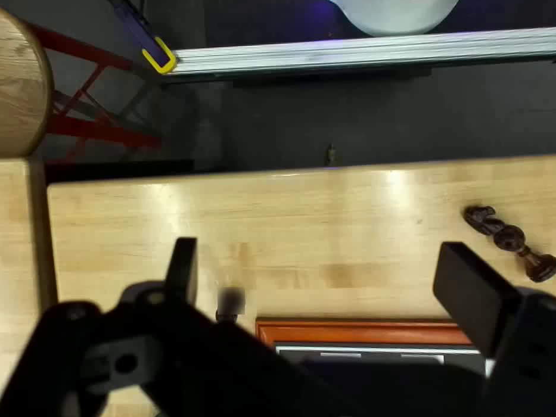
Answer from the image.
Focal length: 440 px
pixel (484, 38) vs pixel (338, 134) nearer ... pixel (484, 38)
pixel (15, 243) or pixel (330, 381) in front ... pixel (330, 381)
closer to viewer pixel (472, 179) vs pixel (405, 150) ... pixel (472, 179)
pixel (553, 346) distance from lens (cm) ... 9.7
